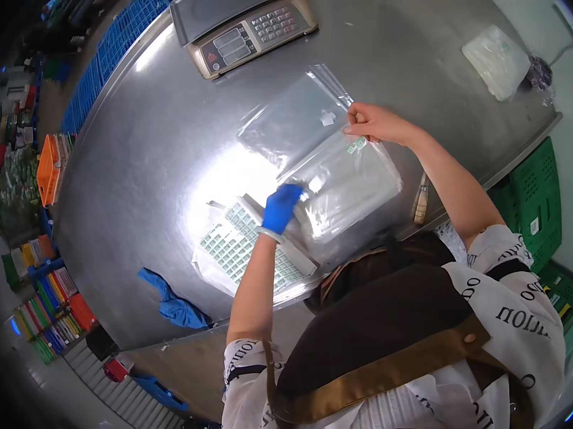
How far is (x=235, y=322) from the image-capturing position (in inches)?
14.16

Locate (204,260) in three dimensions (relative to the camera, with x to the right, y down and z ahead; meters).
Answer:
(-0.230, 0.128, 0.582)

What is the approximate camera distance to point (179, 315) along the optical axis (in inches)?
24.62

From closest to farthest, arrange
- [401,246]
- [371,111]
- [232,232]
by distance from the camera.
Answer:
[371,111]
[401,246]
[232,232]

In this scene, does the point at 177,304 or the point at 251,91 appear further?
the point at 177,304

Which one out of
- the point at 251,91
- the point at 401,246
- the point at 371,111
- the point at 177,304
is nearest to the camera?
the point at 371,111

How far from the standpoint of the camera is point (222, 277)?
0.588 metres

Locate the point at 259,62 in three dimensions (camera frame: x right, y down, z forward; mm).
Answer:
(-71, -372, 446)

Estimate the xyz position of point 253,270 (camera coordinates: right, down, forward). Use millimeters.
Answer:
(-62, 105, 399)

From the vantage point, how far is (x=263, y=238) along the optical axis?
41.9cm

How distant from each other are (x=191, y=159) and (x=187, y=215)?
0.150 m

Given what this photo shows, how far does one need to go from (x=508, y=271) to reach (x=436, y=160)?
0.669ft

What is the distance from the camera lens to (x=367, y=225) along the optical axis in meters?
0.496

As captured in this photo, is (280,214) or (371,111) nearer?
(371,111)

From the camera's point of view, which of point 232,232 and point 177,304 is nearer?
point 232,232

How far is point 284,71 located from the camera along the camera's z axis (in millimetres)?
441

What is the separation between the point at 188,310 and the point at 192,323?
49mm

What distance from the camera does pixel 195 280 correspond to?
0.614 meters

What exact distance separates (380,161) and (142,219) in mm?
692

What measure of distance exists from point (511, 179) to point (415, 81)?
0.380 m

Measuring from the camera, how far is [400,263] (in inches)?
13.28

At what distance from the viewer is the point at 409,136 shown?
299 millimetres

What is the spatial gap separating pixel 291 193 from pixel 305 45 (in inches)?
14.57
